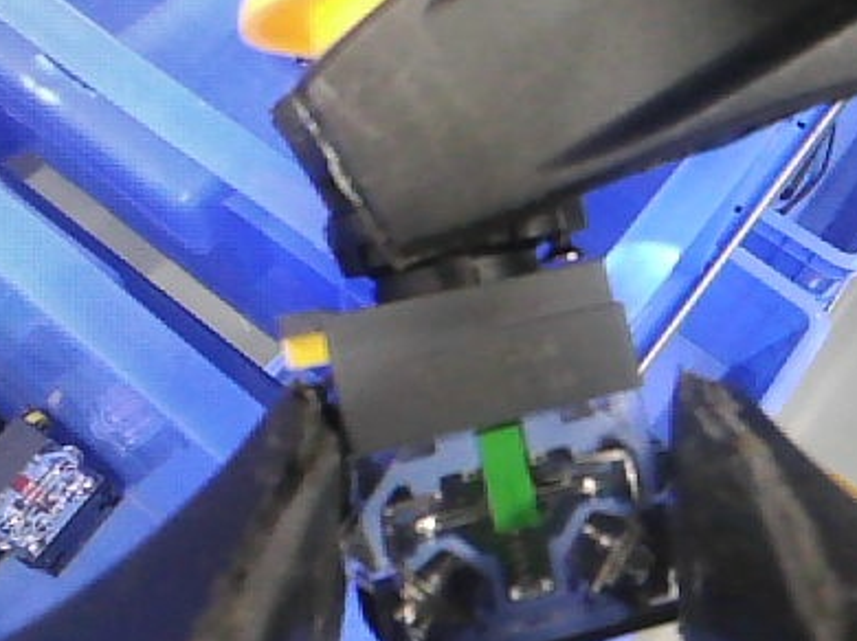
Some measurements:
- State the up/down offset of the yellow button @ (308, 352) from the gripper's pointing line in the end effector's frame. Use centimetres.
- The gripper's vertical error to the yellow button @ (308, 352), expressed in its own frame, is 1.8 cm up.
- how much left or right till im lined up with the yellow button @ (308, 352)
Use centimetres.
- To be in line with the yellow button @ (308, 352), the fingertips should slide 2.0 cm left.
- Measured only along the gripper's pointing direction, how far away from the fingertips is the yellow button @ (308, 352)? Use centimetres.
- The remaining forward travel before the fingers are even with the yellow button @ (308, 352) is 0.6 cm.
